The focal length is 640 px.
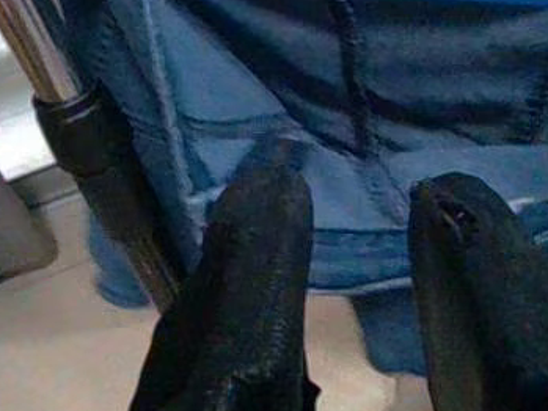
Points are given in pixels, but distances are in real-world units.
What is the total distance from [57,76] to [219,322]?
165 mm

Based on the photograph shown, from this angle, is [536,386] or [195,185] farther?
[195,185]

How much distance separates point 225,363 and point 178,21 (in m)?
0.179

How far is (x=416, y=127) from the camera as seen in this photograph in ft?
0.764

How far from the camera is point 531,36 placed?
0.186 m

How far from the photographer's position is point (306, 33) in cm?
21.8

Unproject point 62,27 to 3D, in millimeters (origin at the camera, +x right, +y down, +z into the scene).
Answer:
(-67, -57, 202)

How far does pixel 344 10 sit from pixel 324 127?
0.053m

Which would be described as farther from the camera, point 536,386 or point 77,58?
point 77,58

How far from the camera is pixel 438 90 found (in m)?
0.218

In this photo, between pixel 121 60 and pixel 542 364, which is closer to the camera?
pixel 542 364

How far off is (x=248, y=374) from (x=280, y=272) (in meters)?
0.014

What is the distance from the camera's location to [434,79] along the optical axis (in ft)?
0.705

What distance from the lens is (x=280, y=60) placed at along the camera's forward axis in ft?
0.756

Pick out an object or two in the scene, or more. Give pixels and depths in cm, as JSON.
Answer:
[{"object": "denim", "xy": [429, 90], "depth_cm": 21.9}]

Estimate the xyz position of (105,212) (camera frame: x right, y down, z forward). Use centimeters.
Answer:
(-6.4, 0.2, 25.2)

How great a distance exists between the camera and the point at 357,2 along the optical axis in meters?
0.199

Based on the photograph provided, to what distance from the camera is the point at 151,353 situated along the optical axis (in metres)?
0.068
